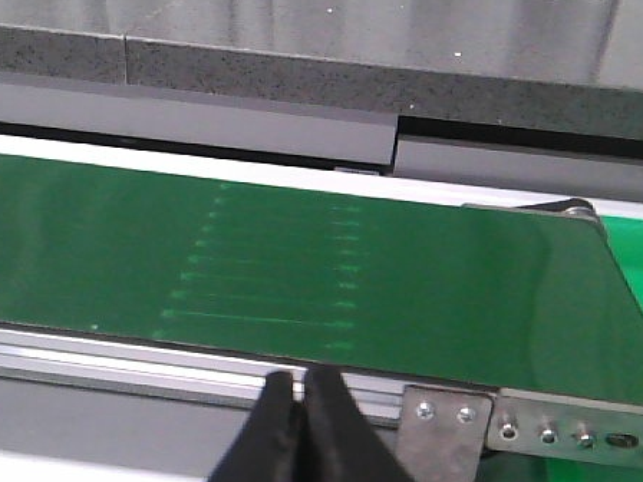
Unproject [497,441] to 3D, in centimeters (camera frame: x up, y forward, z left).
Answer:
(-7.8, 28.1, -6.9)

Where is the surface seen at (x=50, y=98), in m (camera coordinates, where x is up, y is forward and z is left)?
(0.119, 0.584, 0.226)

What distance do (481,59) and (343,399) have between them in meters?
0.519

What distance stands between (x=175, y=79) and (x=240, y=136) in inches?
2.83

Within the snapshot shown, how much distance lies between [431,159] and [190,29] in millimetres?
227

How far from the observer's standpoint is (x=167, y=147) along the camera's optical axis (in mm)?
602

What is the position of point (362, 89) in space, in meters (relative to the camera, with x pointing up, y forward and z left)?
(0.118, 0.550, -0.032)

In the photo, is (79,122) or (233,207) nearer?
(233,207)

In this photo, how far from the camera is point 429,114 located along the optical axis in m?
0.556

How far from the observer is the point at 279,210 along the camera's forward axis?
38.2 cm

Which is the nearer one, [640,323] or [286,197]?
[640,323]

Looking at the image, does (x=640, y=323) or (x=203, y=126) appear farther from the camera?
(x=203, y=126)

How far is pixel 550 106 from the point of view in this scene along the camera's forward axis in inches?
21.50

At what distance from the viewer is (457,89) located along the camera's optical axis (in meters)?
0.544

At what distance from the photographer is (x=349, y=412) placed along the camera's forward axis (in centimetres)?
9.7

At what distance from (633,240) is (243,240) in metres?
0.281

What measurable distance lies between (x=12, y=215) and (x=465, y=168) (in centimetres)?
37.1

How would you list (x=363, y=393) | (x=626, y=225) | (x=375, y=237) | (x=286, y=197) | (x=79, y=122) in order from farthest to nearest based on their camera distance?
(x=79, y=122), (x=626, y=225), (x=286, y=197), (x=375, y=237), (x=363, y=393)

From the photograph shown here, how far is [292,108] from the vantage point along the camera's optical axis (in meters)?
0.573

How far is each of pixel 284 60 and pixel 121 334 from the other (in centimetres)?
31.8

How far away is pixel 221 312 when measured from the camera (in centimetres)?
30.2

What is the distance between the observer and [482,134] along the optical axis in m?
0.593

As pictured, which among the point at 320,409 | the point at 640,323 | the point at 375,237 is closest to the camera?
the point at 320,409
